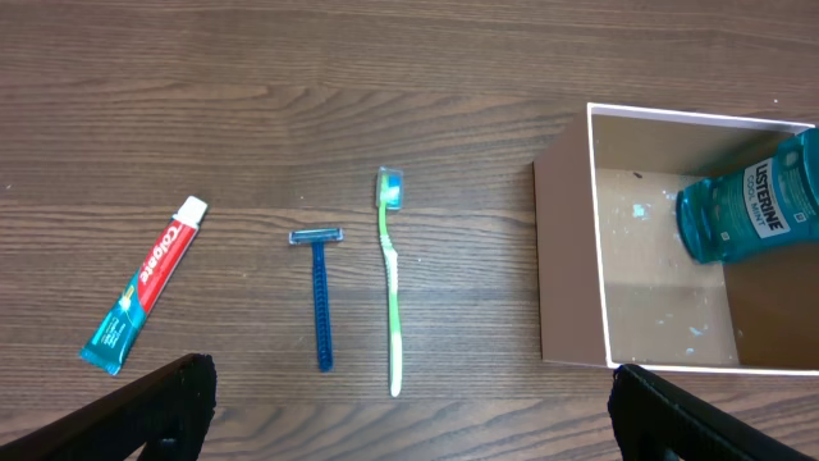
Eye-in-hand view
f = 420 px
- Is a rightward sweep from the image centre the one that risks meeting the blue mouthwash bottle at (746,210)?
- Yes.
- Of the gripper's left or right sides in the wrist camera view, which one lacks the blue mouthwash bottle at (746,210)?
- Left.
